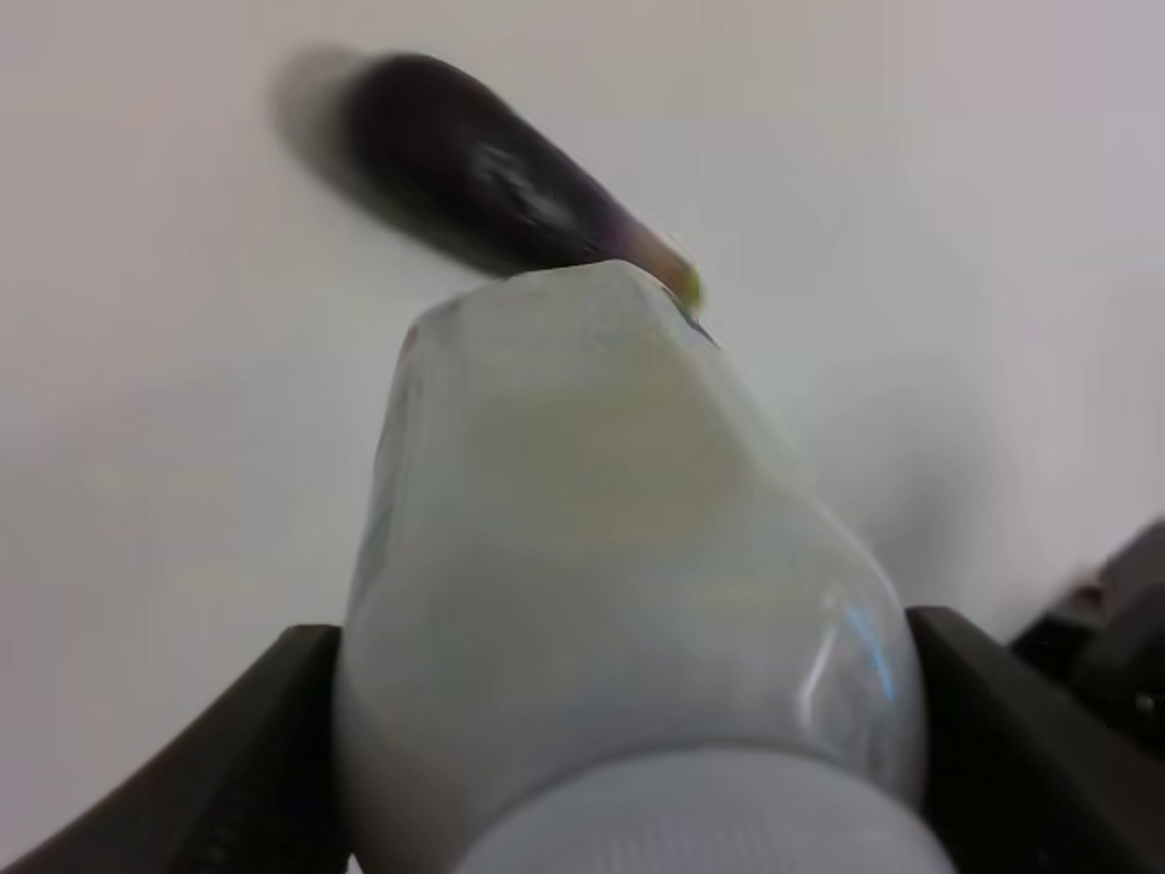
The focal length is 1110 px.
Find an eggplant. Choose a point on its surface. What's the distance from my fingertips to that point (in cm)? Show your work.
Where the fingertips would meet: at (622, 697), depth: about 12.0 cm
Eggplant: at (434, 141), depth: about 33.7 cm
Ahead = object depth - fingertip depth = 33.7 - 12.0 = 21.7 cm
Right of the fingertips: about -5.0 cm
Down from the fingertips: about -11.8 cm
Total distance = sqrt(ahead^2 + right^2 + down^2) = sqrt(21.7^2 + (-5.0)^2 + (-11.8)^2) = 25.2 cm
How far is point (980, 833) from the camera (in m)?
0.077
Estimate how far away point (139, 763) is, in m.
0.336
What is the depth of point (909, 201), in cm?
51.5
